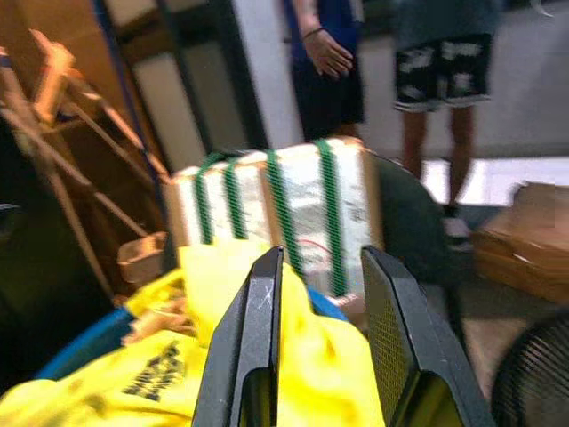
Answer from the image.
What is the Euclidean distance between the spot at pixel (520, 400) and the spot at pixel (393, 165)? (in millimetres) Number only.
310

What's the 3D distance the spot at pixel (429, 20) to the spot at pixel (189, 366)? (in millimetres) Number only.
1118

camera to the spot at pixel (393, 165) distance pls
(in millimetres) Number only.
423

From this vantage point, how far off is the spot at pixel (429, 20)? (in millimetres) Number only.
1034

